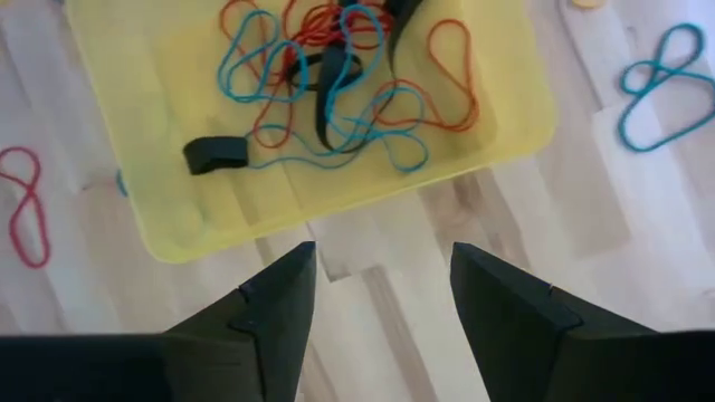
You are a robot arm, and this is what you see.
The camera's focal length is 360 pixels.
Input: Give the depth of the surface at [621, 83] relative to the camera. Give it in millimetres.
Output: ~255 mm
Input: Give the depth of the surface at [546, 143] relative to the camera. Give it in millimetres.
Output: ~263 mm
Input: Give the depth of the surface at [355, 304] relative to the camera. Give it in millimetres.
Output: ~280 mm
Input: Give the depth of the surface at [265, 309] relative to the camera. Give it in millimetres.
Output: ~66 mm
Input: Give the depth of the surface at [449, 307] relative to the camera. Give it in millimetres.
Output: ~275 mm
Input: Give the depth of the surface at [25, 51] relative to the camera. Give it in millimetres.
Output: ~291 mm
